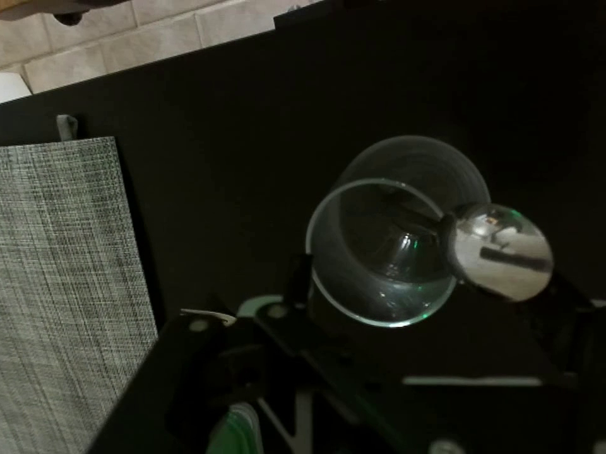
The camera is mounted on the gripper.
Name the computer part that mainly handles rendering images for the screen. The graphics card (GPU)
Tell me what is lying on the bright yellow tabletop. The tabletop is black, not yellow.
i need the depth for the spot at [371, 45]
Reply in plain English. The depth is 28.2 centimetres.
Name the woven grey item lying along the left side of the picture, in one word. Placemat
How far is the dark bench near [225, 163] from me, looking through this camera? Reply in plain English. 34.9 centimetres, roughly.
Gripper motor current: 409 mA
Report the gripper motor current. The gripper motor current is 409 mA.
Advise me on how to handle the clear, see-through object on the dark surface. Grip it gently and keep it upright, as it may be fragile and could tip over.
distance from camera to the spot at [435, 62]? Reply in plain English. Looks like 27.1 centimetres.
